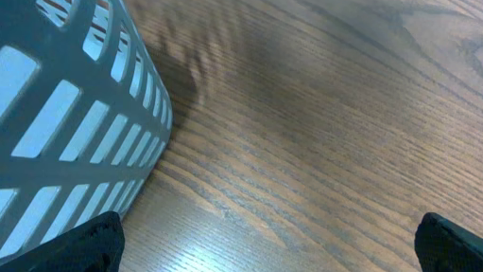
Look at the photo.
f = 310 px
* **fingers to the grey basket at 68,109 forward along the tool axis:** 2.0 cm.
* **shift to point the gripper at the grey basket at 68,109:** 6.4 cm left, then 3.2 cm up.
